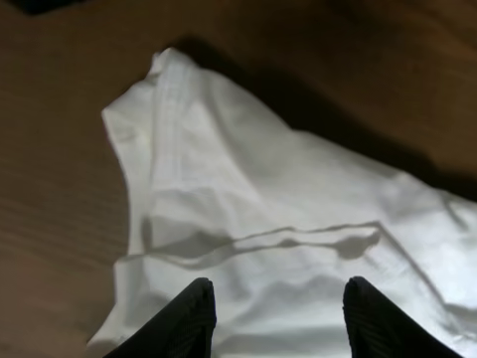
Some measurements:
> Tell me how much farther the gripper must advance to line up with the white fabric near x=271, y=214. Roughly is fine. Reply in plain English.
The forward distance from the fingertips along the gripper's axis to the white fabric near x=271, y=214 is 3 inches.
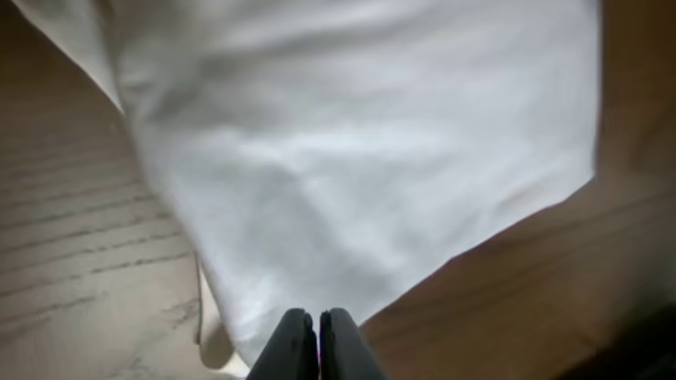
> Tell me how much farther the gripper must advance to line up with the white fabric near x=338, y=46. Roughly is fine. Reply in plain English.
The forward distance from the fingertips along the gripper's axis to the white fabric near x=338, y=46 is 4 inches.
